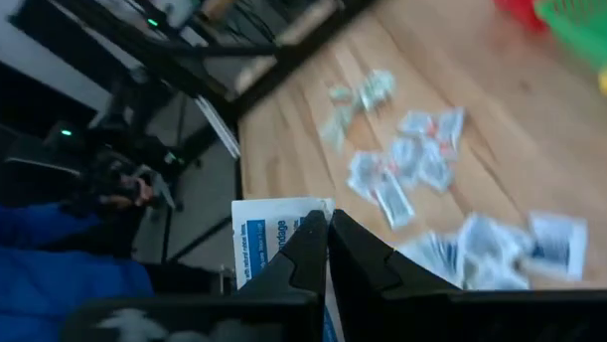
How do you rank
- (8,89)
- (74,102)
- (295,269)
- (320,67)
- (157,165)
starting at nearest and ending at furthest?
(295,269) < (320,67) < (157,165) < (8,89) < (74,102)

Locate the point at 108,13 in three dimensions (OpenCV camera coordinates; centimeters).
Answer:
(-35.1, -28.4, 58.1)

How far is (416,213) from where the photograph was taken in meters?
0.373

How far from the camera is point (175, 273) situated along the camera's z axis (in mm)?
708

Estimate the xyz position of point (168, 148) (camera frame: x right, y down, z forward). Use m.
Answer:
(-0.358, -0.059, 0.858)

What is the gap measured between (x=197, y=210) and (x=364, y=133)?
7.064 ft

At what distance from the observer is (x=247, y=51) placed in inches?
26.25

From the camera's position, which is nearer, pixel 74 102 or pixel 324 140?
pixel 324 140

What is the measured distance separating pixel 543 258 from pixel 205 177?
8.209ft

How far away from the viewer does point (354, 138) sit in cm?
49.3

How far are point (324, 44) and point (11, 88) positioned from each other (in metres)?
3.315

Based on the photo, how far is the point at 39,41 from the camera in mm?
2989

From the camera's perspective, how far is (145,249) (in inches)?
105.70

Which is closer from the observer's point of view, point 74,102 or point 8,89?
point 8,89

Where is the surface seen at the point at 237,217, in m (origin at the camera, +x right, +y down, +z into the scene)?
(-0.025, 0.017, 0.123)

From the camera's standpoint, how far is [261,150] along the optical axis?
2.122ft

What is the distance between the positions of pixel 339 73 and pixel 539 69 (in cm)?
31.6

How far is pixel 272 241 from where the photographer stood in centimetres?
11.9

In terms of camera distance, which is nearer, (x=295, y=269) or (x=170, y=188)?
(x=295, y=269)

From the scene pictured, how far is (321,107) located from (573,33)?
1.171 feet

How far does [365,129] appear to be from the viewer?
1.600 feet

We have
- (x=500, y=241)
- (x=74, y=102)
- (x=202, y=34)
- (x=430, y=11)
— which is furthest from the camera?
(x=74, y=102)

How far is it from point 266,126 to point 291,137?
9.9cm
